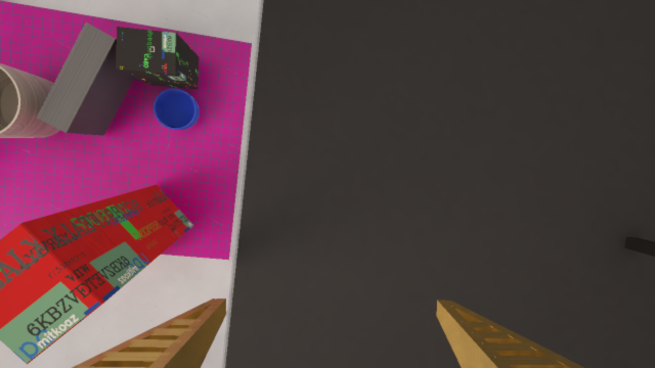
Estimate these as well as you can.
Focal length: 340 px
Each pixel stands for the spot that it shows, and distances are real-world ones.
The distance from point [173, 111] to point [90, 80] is 8.7 centimeters.
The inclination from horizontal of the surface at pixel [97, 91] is 90 degrees.
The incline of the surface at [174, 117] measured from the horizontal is 0 degrees.
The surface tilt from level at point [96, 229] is 90 degrees.
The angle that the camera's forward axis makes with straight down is 10 degrees.
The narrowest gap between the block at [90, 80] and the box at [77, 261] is 7.8 centimeters.
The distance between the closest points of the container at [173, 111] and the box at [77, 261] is 6.9 centimeters.
